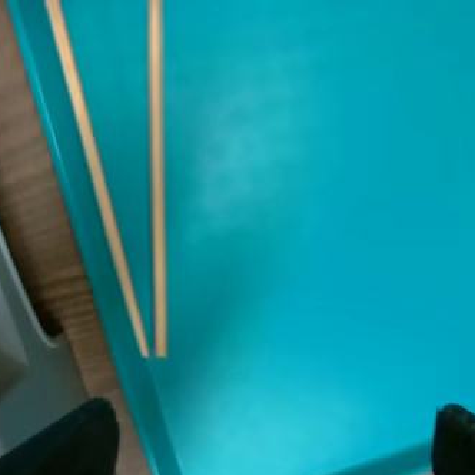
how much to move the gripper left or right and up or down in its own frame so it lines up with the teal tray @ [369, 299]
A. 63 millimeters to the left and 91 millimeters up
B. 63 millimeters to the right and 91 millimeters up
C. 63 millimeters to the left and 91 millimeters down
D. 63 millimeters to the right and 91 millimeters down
D. 63 millimeters to the right and 91 millimeters down
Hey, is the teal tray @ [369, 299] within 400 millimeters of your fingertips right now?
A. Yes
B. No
A. Yes
